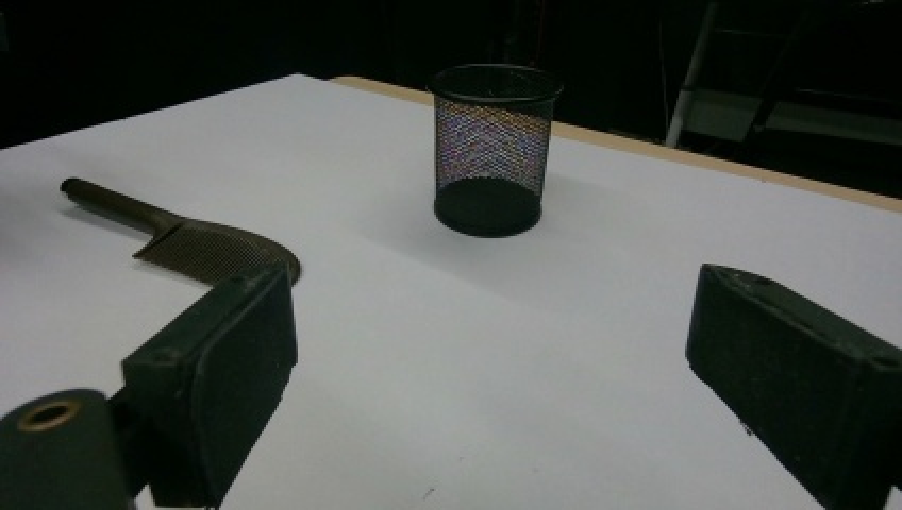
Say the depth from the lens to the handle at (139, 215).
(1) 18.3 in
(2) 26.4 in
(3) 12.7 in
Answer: 3
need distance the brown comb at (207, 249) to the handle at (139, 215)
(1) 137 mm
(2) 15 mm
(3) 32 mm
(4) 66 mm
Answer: 4
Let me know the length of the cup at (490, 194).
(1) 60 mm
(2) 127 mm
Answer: 2
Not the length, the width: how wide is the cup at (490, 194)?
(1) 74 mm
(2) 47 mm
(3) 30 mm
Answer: 1
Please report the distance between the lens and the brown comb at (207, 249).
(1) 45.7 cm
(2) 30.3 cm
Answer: 2
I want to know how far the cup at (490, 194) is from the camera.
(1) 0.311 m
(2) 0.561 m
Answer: 1
